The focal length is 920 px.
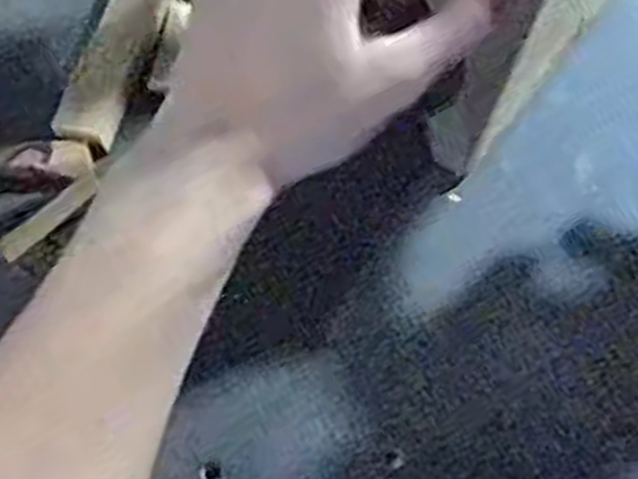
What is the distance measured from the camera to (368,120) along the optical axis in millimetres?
309

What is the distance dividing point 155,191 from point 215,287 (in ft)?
0.131

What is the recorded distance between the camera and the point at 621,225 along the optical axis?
39.8cm

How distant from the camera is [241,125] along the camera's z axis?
0.314m

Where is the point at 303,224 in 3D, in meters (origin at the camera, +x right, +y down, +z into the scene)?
(-0.006, -0.007, 0.398)

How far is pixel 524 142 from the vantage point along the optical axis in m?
0.406

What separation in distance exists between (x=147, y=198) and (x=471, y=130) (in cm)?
14.8

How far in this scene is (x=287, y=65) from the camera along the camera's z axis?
30.3 centimetres

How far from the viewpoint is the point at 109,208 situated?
32.2cm

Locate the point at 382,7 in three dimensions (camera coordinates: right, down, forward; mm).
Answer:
(26, -96, 372)

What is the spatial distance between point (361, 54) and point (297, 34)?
0.071ft

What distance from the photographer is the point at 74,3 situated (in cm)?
44.9

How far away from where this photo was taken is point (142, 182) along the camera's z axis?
1.051ft

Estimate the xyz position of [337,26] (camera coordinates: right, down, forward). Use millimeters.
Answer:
(6, -69, 296)

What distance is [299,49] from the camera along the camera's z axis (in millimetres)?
300
